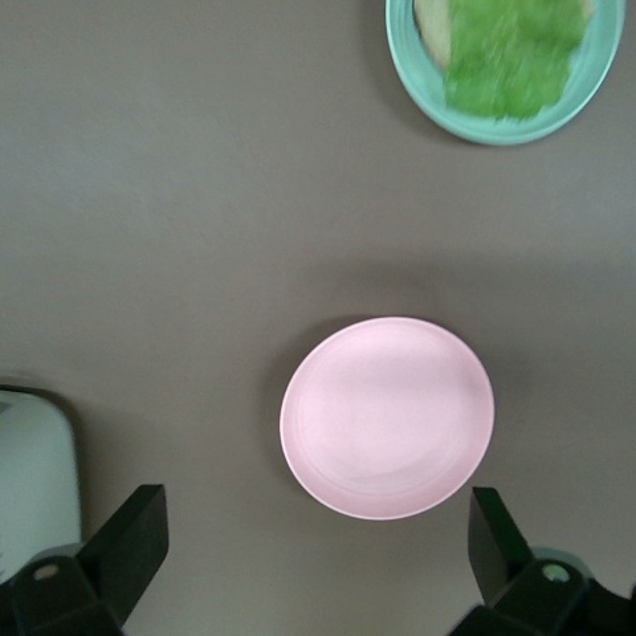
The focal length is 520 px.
(1) you're the gripper. is the pink plate seen at column 388, row 404 less than 500 mm from your fingertips?
Solution: yes
(2) How should I move, left or right, to get my gripper in line with the blue plate seen at column 420, row 76?
Solution: right
(3) Estimate how much forward motion is left before the fingertips come level with the blue plate seen at column 420, row 76. Roughly is fine.
Solution: 277 mm
